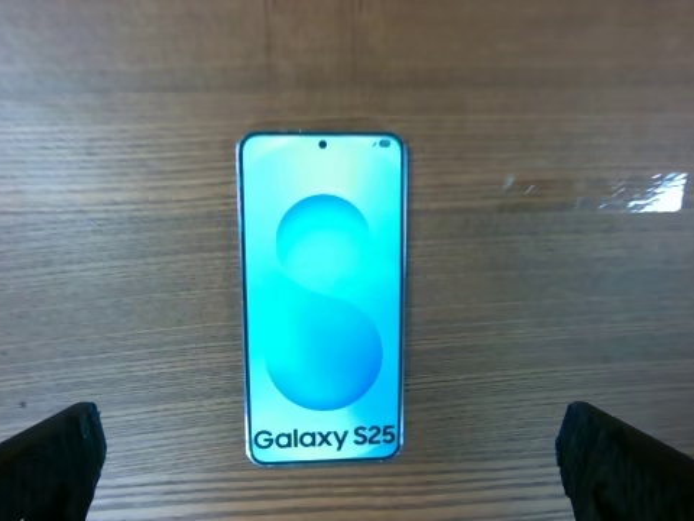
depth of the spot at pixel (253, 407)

About 20.6 centimeters.

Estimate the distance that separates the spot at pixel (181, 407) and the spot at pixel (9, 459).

About 14.7 centimeters.

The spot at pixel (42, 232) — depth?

About 19.1 centimeters.

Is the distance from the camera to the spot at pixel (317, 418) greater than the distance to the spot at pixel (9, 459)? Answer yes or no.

Yes.

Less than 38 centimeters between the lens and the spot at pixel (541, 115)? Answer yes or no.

Yes.

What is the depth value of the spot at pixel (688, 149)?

About 22.3 centimeters.

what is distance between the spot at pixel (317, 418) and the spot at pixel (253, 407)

About 2.9 centimeters.

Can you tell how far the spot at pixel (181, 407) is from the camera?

About 20.7 centimeters.

